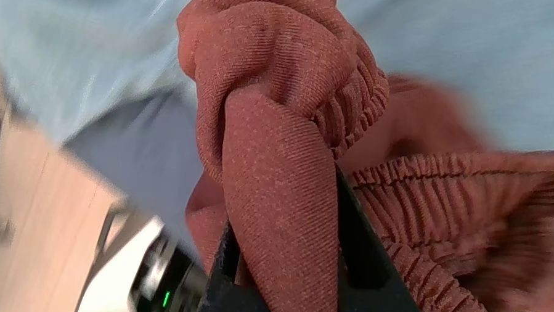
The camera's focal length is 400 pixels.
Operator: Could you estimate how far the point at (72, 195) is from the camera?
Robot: 1.4 metres
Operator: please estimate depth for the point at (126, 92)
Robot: 0.4 metres
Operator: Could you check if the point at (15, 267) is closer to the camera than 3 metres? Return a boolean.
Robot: true
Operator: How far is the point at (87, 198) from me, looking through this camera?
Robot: 1.4 metres
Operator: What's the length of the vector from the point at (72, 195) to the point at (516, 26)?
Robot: 1.5 metres
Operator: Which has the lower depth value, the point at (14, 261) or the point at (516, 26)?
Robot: the point at (516, 26)
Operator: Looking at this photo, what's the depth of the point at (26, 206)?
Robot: 1.5 metres
